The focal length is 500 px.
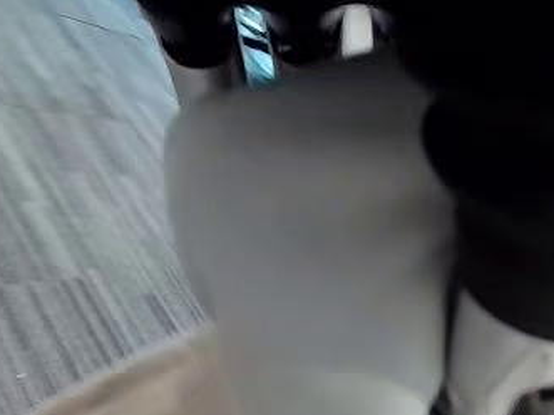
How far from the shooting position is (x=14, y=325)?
31.05 inches

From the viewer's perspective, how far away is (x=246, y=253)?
0.084 metres

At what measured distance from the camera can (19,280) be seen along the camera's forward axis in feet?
2.815

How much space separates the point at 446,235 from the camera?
7.1 cm

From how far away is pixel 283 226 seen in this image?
81mm

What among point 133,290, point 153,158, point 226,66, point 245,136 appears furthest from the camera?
point 153,158

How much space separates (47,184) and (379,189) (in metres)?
1.096

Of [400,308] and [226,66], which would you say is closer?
[400,308]

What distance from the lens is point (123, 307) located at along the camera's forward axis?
913 mm

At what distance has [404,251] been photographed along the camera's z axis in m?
0.073

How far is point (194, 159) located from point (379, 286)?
39 mm

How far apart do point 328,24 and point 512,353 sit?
0.060 metres

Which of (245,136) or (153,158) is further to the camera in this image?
(153,158)

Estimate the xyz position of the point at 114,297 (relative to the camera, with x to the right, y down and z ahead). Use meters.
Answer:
(-0.283, 0.160, 0.922)

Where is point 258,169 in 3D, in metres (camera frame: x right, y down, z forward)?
(-0.003, -0.006, 0.083)

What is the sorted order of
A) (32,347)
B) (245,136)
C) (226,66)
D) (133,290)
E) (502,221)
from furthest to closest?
(133,290) > (32,347) > (226,66) > (245,136) > (502,221)

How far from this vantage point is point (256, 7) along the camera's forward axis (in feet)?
0.280

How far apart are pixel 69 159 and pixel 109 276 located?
1.121 feet

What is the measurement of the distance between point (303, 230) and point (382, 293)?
0.052ft

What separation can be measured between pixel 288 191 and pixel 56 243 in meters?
0.960

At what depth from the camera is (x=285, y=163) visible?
80 mm

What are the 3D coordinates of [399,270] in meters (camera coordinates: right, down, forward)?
(0.018, 0.009, 0.074)

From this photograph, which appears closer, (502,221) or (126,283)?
(502,221)
